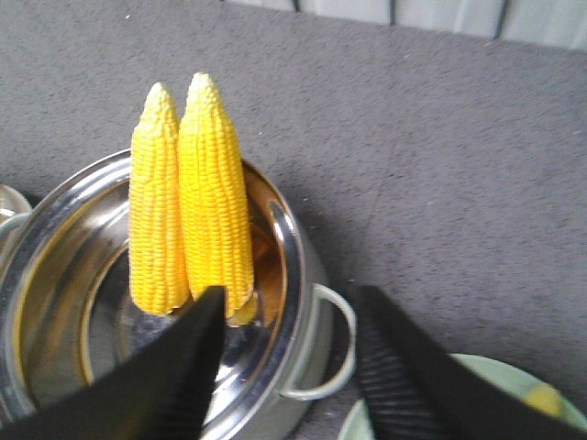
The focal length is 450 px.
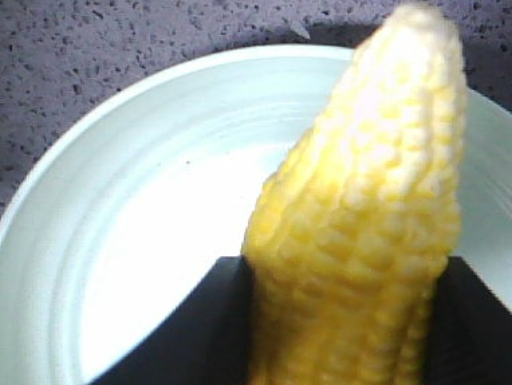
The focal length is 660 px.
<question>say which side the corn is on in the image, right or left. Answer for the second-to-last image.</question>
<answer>left</answer>
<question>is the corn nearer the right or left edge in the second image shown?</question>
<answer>right</answer>
